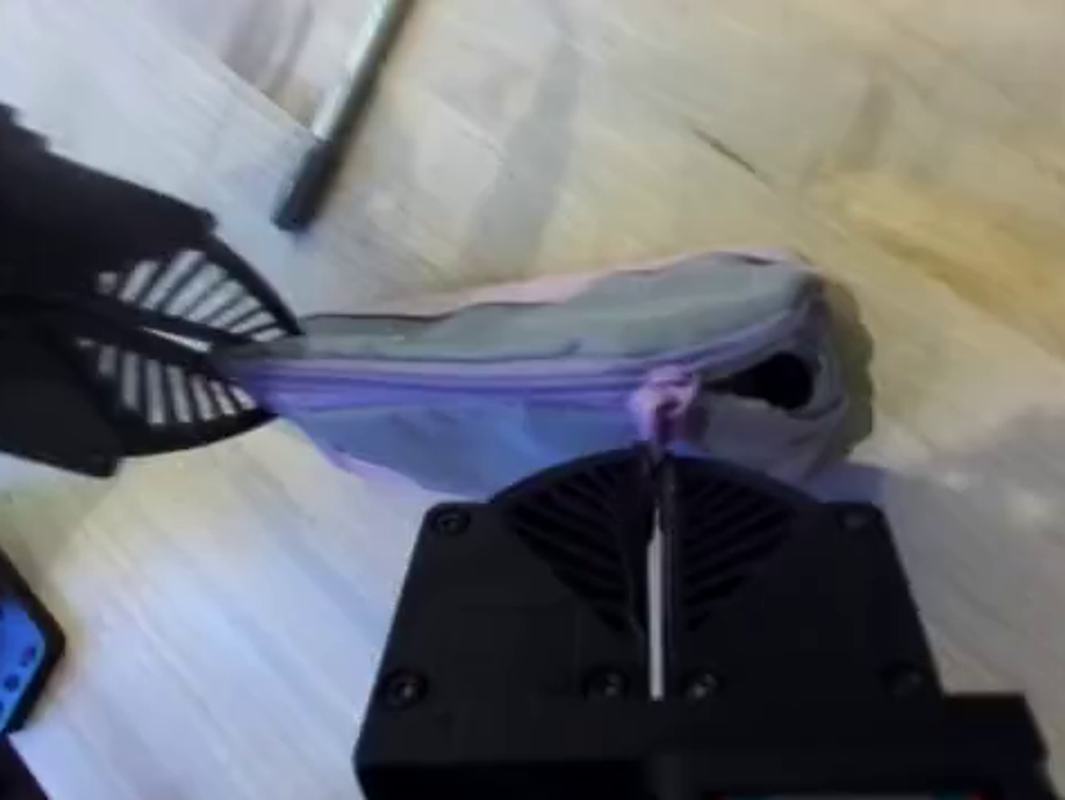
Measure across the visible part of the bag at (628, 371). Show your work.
True size: about 18.3 cm
Edges: (250, 393), (835, 360)
Size in the image = sqrt((835 - 250)^2 + (393 - 360)^2) = 586 px
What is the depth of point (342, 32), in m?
0.373
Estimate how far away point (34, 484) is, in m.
0.439
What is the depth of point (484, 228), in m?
0.342
